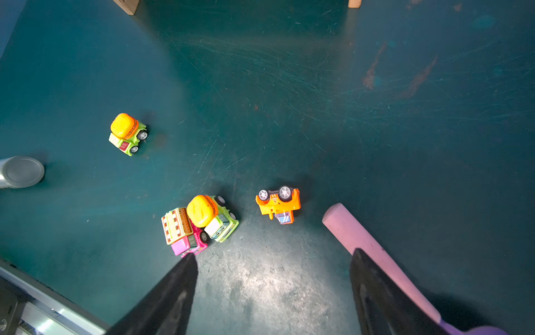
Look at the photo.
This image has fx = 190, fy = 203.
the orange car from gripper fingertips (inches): 3.6
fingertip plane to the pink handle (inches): 2.3
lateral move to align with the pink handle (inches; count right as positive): 2.9
